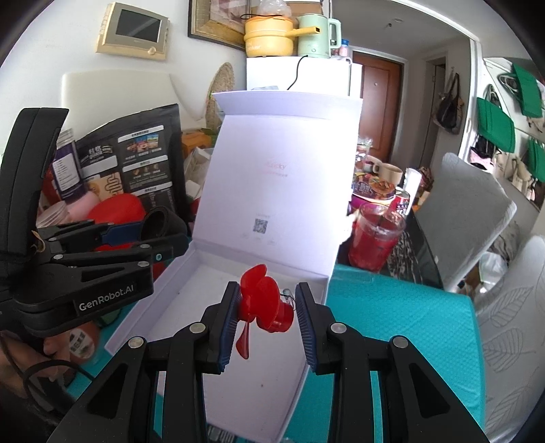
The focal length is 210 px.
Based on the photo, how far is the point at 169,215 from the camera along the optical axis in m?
0.157

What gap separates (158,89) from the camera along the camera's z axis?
1.376 feet

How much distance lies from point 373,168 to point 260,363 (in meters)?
0.715

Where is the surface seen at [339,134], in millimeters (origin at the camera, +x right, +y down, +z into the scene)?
(102, -140, 262)

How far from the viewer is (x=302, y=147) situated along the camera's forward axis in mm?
277

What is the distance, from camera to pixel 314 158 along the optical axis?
0.272m

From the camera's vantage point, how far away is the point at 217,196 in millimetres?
312

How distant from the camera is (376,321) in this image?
10.17 inches

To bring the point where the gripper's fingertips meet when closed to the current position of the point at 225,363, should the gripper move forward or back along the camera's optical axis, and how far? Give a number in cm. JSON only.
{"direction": "back", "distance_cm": 6.1}

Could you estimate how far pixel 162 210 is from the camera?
0.164 meters

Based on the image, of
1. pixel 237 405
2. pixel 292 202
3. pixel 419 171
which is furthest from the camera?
pixel 419 171

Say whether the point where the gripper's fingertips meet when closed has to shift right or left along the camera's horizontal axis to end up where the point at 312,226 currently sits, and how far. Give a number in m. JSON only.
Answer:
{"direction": "right", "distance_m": 0.058}

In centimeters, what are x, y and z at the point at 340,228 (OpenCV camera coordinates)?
(9.4, -0.5, 26.2)

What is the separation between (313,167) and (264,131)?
0.097 metres

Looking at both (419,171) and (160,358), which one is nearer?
(160,358)

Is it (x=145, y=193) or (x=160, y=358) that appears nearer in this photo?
(x=160, y=358)

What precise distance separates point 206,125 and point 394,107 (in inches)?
142.22

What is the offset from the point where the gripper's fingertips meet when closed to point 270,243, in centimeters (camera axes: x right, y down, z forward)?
(0.3, -2.2, 15.8)

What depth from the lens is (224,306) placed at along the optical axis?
92 millimetres

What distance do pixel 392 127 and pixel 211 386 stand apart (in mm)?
3983

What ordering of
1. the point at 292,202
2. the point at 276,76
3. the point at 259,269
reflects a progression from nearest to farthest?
the point at 259,269
the point at 292,202
the point at 276,76

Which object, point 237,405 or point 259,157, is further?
point 259,157

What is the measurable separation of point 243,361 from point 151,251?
187 millimetres

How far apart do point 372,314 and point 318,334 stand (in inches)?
9.77

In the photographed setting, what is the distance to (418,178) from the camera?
44.8cm

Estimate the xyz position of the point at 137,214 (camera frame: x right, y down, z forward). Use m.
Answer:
(-0.176, -0.024, 0.243)

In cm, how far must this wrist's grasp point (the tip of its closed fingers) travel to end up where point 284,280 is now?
17.4
